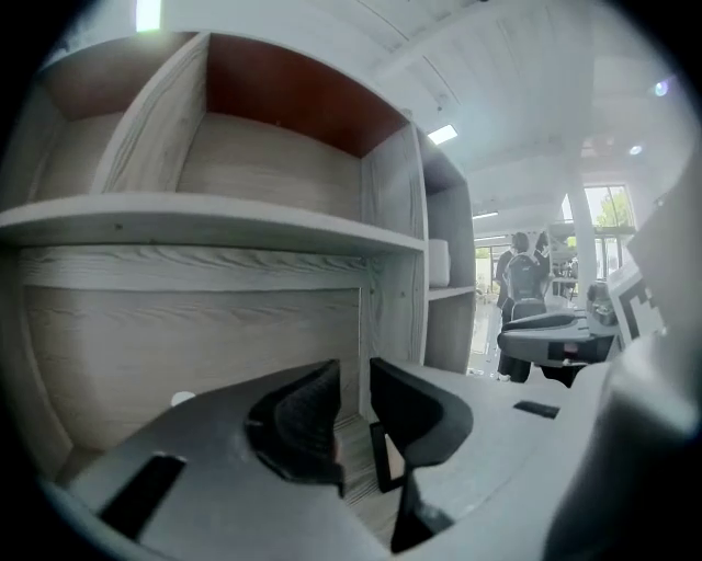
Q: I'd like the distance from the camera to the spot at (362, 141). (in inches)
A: around 10.0 in
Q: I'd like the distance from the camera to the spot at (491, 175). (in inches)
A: around 81.8 in
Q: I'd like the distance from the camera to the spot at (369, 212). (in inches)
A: around 11.1 in
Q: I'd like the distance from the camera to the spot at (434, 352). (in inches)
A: around 16.8 in
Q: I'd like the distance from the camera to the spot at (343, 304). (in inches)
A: around 11.3 in
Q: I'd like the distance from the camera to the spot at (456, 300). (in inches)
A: around 15.1 in
